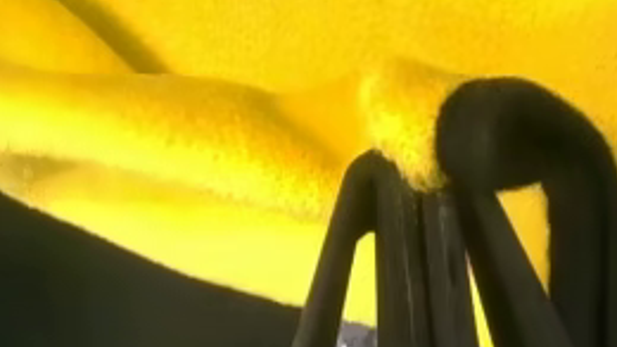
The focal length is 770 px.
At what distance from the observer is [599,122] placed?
176 mm

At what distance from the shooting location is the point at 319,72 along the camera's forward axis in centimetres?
21.0

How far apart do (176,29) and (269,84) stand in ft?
0.122

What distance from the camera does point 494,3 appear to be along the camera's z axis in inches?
7.33

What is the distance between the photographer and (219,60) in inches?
8.91

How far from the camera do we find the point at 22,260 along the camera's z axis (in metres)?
0.291

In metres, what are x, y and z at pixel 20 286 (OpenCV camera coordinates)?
(-0.108, 0.043, 0.293)

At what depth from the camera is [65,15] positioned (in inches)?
9.48

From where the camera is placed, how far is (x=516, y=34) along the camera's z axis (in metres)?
0.184

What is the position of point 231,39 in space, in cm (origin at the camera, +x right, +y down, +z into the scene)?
(-2.2, -3.8, 22.4)

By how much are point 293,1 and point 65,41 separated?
0.072 metres

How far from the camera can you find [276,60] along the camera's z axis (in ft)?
0.711

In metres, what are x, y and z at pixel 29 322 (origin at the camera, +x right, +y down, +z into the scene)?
(-0.104, 0.056, 0.292)

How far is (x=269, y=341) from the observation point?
0.236 m
